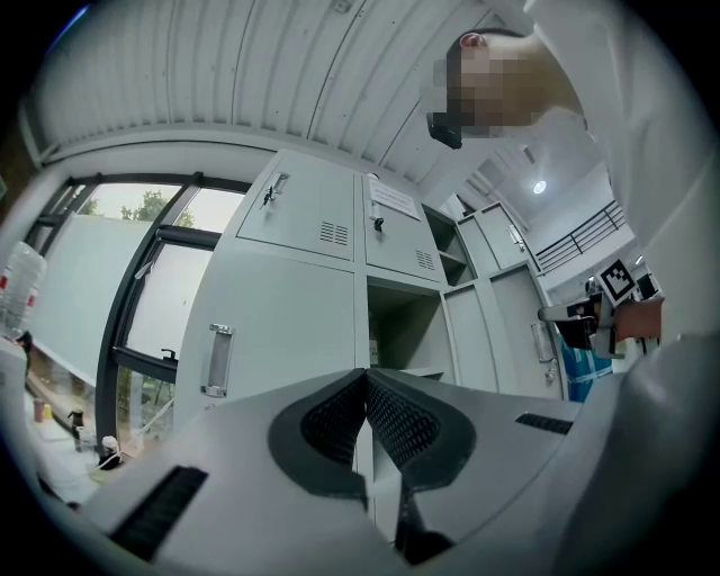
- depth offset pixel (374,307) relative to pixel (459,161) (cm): -58
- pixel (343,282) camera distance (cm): 35
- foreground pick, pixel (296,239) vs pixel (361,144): pixel (296,239)
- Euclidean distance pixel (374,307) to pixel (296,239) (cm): 38
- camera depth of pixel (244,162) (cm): 107
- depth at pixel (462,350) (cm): 39
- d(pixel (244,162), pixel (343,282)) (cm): 158
